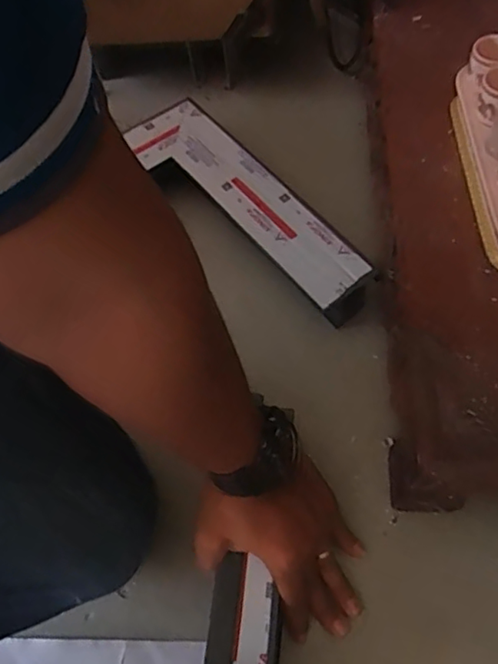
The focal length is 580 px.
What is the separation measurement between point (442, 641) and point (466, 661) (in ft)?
0.072

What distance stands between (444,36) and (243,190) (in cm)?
30.7

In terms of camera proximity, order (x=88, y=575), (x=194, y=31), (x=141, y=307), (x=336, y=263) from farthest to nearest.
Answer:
1. (x=194, y=31)
2. (x=336, y=263)
3. (x=88, y=575)
4. (x=141, y=307)

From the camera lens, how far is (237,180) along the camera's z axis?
0.675m

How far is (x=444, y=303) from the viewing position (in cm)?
50.6

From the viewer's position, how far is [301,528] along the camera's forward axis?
0.445 metres

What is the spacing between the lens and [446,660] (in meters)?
0.457

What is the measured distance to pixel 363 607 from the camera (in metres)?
0.475

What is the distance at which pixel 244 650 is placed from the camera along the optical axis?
419 mm

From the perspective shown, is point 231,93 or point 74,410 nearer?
point 74,410

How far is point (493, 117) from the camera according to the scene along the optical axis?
1.763 ft

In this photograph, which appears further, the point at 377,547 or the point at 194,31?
the point at 194,31

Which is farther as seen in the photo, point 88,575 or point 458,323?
point 458,323

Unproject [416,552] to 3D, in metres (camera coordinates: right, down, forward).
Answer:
(0.148, 0.194, 0.504)

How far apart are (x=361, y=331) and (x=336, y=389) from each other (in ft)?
0.231

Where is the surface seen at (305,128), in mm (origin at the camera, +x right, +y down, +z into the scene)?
(77, -272, 789)

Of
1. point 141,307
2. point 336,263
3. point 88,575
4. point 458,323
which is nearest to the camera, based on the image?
point 141,307

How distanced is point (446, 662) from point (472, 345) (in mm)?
256

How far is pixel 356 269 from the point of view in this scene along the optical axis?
59.7 cm

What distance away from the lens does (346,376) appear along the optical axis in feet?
1.951

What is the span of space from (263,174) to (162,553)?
42.3cm

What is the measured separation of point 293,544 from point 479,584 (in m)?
0.180

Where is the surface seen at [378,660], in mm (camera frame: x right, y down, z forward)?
(105, 265, 461)
